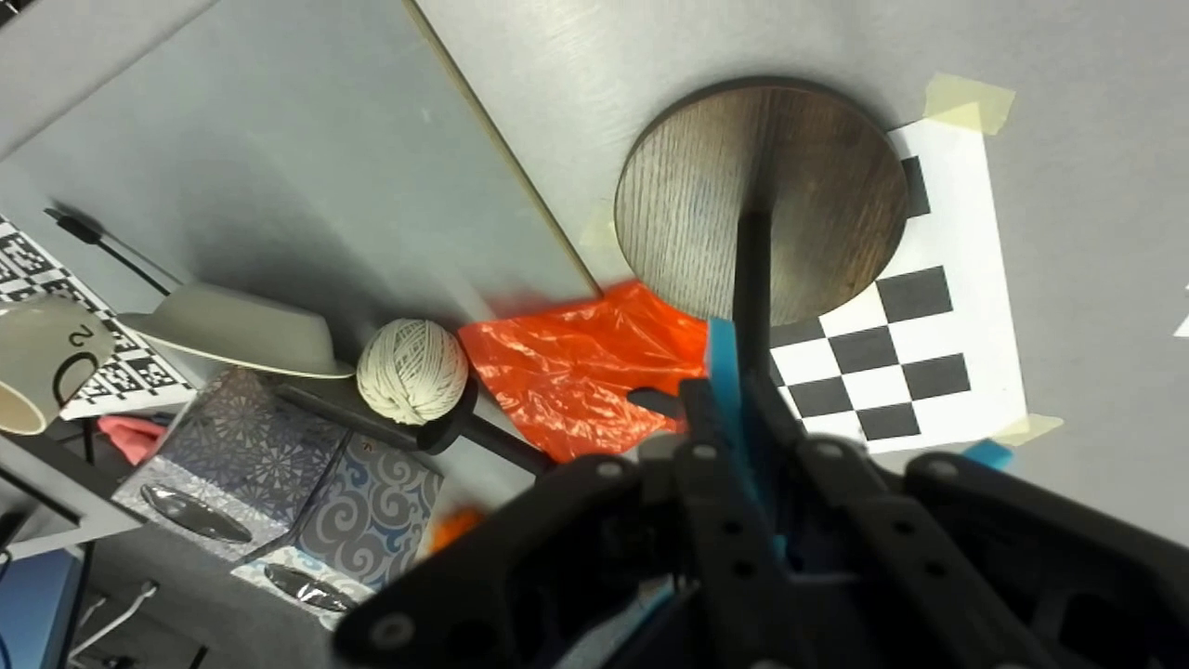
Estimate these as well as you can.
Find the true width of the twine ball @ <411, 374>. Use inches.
3.0 in
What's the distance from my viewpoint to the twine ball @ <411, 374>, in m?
0.486 m
